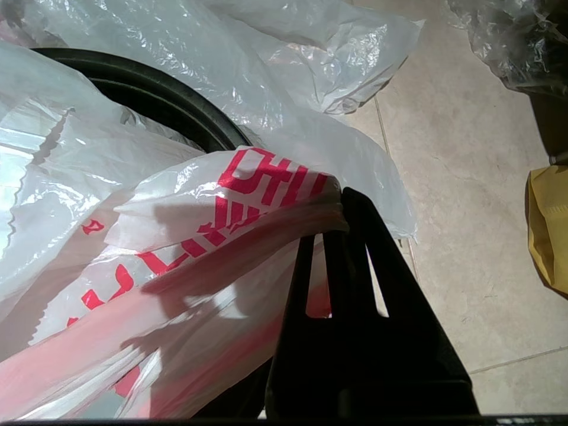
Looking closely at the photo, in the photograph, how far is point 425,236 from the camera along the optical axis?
1.548 ft

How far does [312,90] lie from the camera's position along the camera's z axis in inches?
16.63

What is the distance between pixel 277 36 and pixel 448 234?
31.1cm

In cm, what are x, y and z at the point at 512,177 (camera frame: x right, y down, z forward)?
(30.3, -4.7, 48.6)

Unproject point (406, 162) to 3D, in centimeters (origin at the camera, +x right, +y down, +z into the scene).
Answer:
(15.8, -6.5, 48.4)

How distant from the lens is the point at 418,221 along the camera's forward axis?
0.474 m

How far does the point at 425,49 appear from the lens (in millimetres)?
504

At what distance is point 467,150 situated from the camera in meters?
0.489

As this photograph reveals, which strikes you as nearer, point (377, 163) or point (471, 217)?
point (377, 163)

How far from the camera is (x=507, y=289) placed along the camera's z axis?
1.521ft

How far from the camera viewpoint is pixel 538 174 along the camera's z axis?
46.7 centimetres

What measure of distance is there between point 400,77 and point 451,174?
0.478 feet

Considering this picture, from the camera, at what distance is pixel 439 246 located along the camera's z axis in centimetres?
47.1

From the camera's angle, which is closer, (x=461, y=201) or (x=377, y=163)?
(x=377, y=163)

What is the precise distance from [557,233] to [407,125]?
0.222 meters

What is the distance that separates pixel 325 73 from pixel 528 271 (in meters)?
0.356

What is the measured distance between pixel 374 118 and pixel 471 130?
13.3 cm

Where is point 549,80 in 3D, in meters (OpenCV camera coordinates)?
(0.335, -0.167, 0.457)

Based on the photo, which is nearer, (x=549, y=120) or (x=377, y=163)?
(x=377, y=163)

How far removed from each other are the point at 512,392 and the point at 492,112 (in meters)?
0.360

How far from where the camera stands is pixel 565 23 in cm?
42.6
